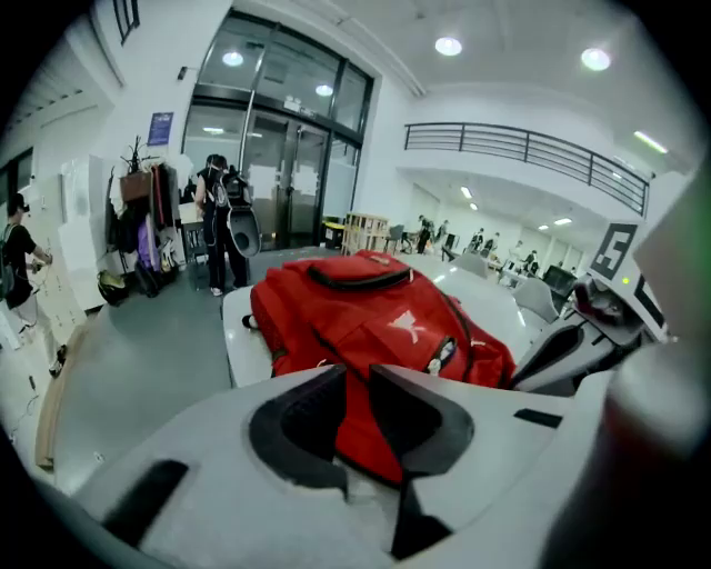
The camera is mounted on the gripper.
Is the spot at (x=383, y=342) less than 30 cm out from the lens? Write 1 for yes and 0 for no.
1

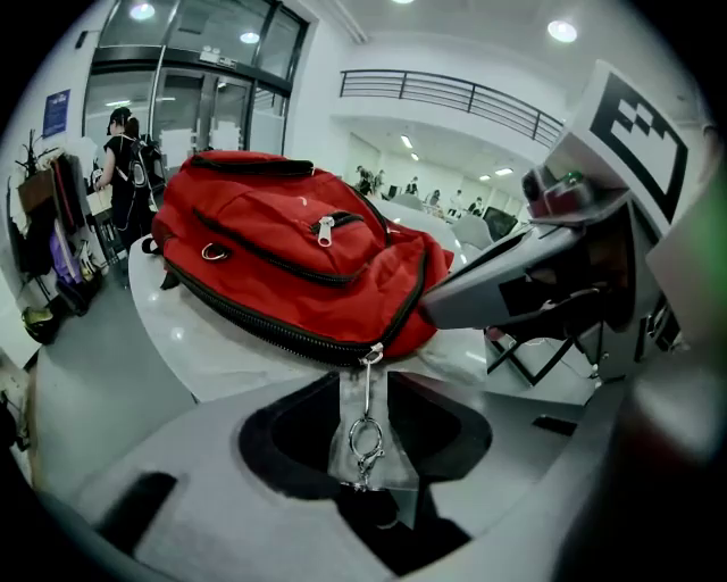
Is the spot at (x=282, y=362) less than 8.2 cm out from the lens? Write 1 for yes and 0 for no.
0

